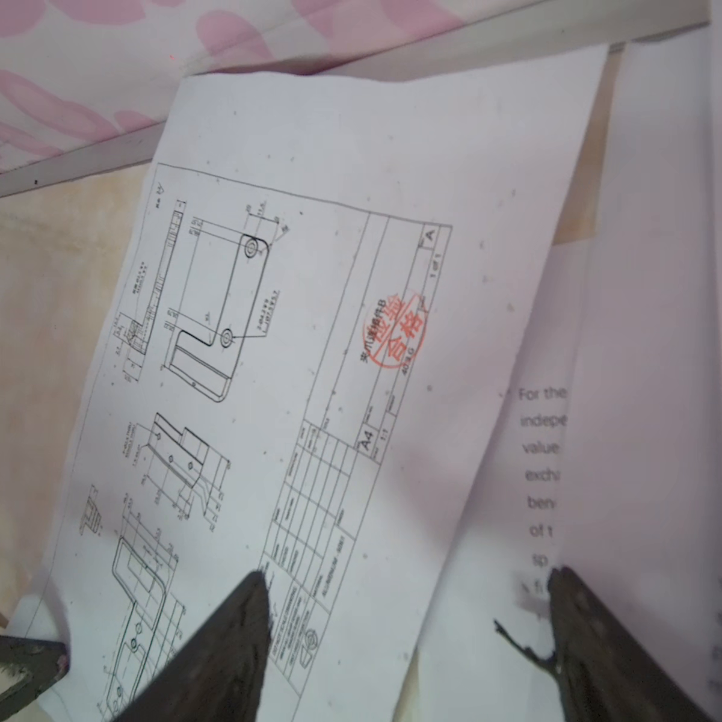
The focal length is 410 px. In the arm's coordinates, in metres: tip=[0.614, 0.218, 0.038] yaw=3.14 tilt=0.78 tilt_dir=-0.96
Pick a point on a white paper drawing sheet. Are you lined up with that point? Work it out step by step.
White paper drawing sheet: pixel (319, 300)
Where the gripper would land if lowered vertically: (439, 566)
Gap right in the image: about -0.043 m
Gap up in the image: about 0.078 m
Image right, in the arm's axes = (cos(yaw), sin(yaw)) = (cos(3.14), sin(3.14)) = (-1.000, 0.002)
Image up, in the arm's axes = (-sin(yaw), cos(yaw)) = (-0.002, -1.000)
Move = gap right * image right + gap up * image up = -0.043 * (-1.000, 0.002) + 0.078 * (-0.002, -1.000) = (0.043, -0.078) m
Goal = tip + move = (0.614, 0.218) + (0.043, -0.078) = (0.657, 0.140) m
Distance to move = sqrt(0.043^2 + (-0.078)^2) = 0.089 m
Lined up (within 0.02 m)? 0.089 >= 0.02, so no
